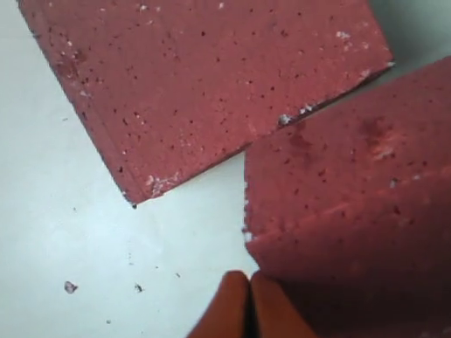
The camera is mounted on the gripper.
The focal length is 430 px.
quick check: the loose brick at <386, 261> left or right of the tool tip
Right
